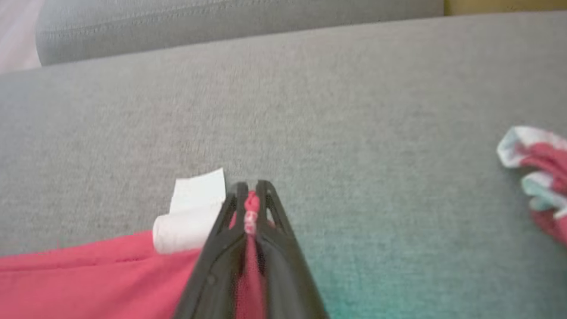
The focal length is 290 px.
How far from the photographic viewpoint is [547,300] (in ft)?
0.37

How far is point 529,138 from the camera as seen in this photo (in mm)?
130

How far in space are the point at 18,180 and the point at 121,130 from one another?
6.5 cm

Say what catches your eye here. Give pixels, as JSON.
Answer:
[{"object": "white tag", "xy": [191, 215]}]

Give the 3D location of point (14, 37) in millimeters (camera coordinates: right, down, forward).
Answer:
(-1028, -471, 1001)

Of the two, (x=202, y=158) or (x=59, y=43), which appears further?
(x=59, y=43)

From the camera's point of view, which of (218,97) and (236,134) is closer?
(236,134)

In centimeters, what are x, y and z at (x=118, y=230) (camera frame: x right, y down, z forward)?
(-7.9, 3.4, 13.1)

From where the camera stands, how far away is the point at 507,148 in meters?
0.14

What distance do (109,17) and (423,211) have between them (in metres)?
0.39

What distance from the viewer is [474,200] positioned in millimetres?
136

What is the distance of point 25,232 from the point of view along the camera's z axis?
0.13 m

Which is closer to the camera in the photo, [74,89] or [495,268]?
[495,268]

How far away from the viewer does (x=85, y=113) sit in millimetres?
185

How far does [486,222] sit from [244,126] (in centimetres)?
12.1

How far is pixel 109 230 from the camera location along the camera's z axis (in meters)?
0.13

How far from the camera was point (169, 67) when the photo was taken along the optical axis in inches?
8.43
